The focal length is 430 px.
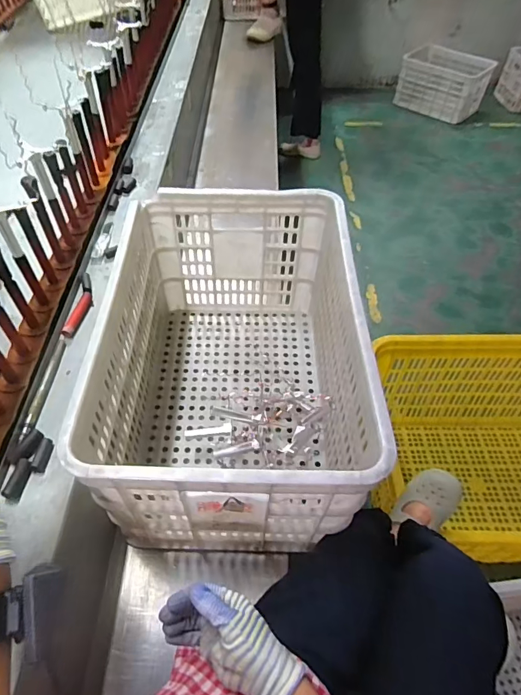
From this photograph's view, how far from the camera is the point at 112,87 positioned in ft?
3.353

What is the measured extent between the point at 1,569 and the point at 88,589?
0.924ft

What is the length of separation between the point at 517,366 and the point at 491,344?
233 mm

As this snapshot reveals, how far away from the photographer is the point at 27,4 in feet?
6.088

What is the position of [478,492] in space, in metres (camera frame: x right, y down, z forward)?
(0.753, 0.505, 1.513)

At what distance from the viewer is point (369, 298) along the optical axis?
7.328 feet

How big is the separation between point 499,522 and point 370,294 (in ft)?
3.867

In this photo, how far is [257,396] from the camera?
2.676ft

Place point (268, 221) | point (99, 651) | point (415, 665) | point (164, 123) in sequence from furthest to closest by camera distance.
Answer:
point (164, 123) > point (268, 221) > point (99, 651) > point (415, 665)

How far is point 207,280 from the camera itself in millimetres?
915

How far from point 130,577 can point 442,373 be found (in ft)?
4.085

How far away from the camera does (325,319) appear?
95.3 centimetres

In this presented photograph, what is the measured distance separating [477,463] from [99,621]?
1.441 meters

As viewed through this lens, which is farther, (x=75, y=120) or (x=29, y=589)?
(x=75, y=120)

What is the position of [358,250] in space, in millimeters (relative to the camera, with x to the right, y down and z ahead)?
(547, -545, 2516)

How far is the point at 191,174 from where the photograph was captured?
1.404 m

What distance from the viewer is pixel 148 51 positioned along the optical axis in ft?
4.546

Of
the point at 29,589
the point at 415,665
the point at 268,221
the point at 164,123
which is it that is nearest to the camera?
the point at 29,589

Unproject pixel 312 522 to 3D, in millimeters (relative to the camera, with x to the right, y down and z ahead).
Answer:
(69, 235, 568)

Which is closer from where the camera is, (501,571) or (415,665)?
(415,665)

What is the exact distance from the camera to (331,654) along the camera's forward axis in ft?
1.505

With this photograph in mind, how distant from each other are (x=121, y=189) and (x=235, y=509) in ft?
2.468

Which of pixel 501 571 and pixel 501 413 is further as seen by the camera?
pixel 501 413
